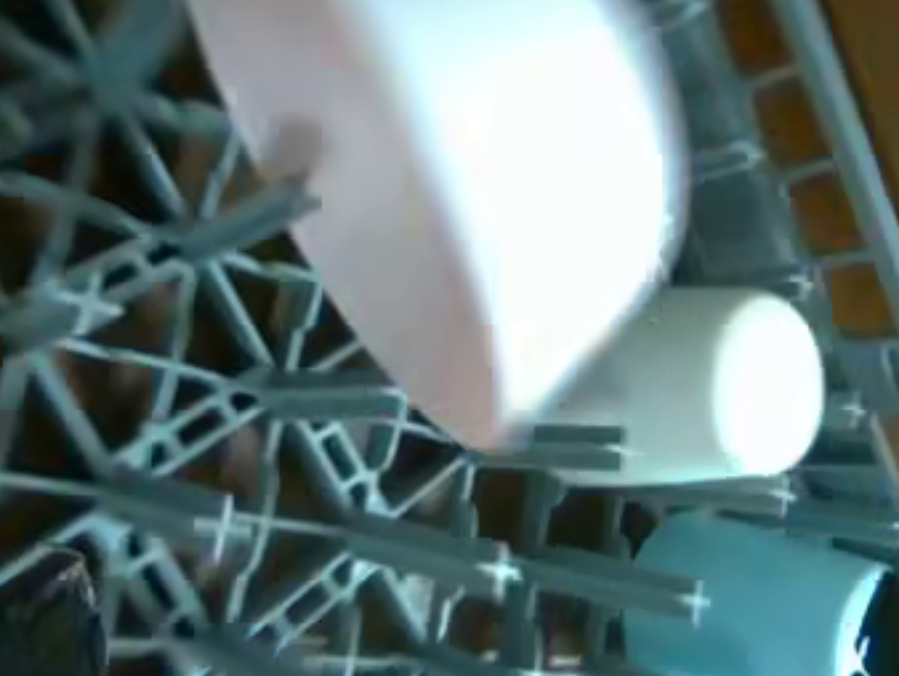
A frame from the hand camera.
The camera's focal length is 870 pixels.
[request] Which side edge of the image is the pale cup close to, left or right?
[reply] Right
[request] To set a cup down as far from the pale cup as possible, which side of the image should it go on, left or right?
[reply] Left
